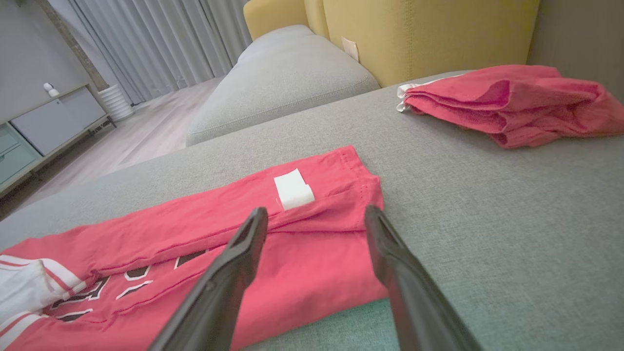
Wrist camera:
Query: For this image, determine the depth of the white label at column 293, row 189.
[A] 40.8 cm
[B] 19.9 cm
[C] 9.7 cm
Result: B
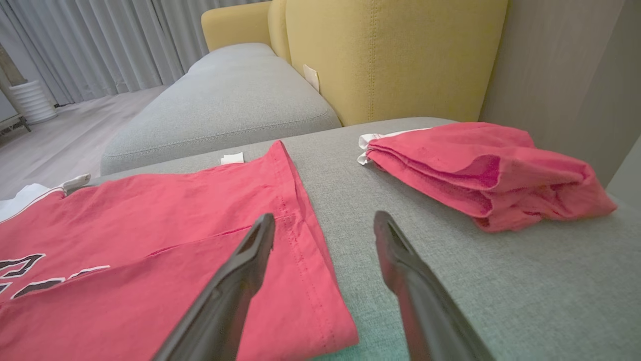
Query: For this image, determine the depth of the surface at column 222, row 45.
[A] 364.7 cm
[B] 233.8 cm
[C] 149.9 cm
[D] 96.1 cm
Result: B
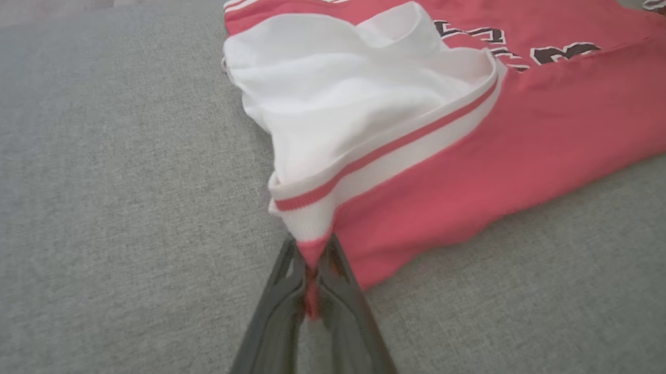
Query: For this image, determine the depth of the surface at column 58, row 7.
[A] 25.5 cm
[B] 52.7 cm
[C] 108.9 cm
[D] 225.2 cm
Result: C
